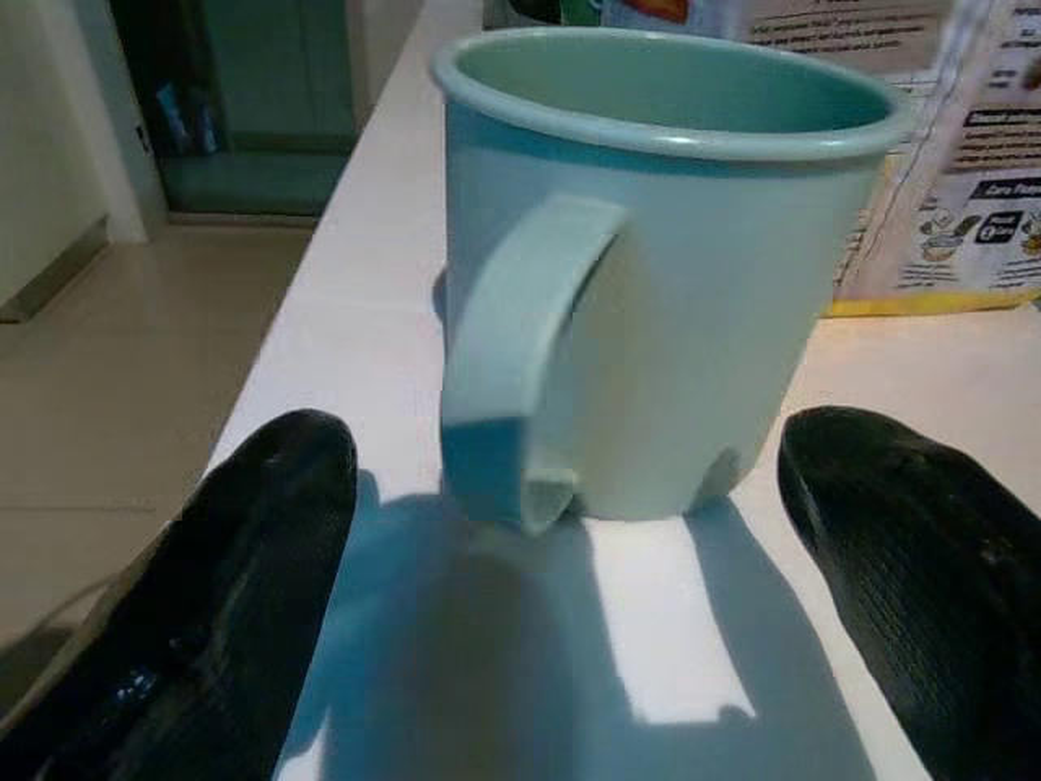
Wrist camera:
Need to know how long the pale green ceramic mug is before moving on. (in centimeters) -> 10.3 centimetres
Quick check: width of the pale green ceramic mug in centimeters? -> 7.1 centimetres
